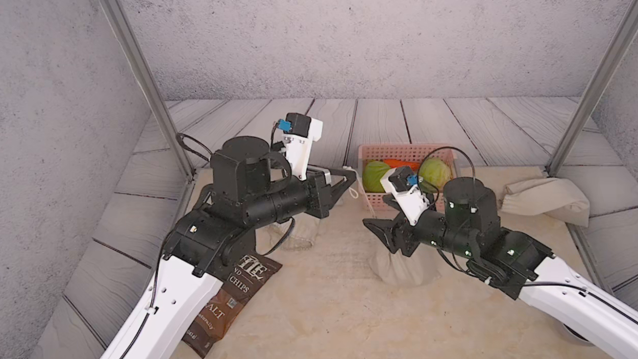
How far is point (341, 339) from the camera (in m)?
0.88
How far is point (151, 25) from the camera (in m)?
0.92
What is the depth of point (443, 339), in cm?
88.3
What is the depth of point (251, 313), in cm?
92.8
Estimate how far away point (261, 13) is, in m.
0.91
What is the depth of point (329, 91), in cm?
106.5
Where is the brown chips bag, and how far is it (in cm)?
(252, 274), 95.5 cm
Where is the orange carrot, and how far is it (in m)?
(393, 163), 1.232 m
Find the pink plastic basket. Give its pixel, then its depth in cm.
(434, 164), 113.6 cm
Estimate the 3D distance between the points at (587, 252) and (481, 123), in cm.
47.1
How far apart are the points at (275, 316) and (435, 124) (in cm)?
69.9
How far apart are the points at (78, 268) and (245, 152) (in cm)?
55.2
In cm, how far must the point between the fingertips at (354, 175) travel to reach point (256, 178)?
19.4
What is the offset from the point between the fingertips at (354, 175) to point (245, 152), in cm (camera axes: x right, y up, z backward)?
-13.3, 1.9, 15.9
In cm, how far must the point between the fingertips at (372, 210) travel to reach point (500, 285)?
26.4
